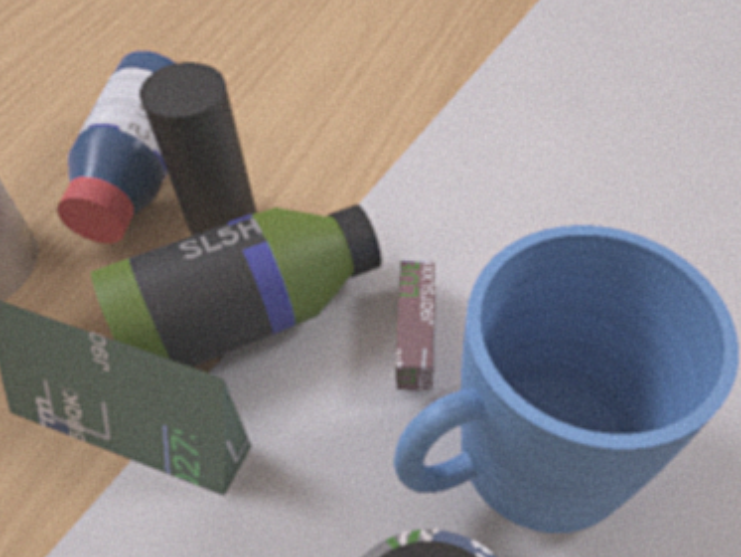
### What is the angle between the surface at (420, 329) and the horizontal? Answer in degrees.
0°

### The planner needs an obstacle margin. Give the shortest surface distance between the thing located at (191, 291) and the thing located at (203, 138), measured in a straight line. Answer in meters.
0.022 m

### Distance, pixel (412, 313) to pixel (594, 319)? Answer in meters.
0.075 m

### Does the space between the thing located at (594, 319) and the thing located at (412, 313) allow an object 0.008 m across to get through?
yes

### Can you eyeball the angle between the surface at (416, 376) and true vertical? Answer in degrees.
1°

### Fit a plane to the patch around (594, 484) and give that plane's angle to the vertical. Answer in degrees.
2°

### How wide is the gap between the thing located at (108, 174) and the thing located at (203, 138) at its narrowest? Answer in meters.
0.010 m

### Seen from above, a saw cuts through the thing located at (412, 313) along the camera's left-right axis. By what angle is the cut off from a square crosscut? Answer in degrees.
6°

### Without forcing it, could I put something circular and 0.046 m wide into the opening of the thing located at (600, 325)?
yes

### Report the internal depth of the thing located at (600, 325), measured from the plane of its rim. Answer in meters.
0.086 m

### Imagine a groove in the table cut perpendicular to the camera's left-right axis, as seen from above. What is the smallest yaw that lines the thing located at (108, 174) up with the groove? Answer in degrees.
11°

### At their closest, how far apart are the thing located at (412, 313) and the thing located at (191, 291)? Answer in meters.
0.008 m

